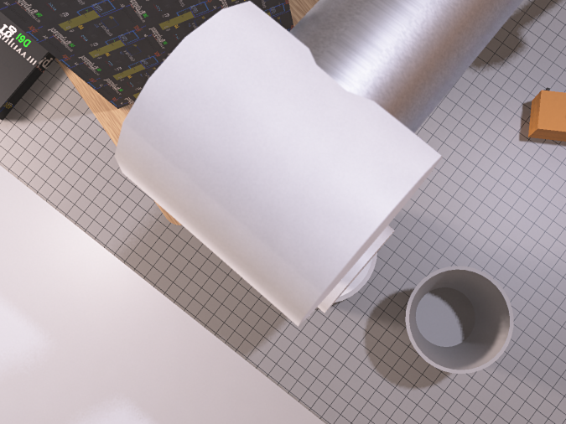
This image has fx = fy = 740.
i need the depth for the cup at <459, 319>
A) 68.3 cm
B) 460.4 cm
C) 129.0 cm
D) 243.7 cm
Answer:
A
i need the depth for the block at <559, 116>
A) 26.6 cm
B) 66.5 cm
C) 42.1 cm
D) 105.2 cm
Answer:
B
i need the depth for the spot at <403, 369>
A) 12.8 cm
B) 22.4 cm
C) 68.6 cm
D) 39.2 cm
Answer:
C
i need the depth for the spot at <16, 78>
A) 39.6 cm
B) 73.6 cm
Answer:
B
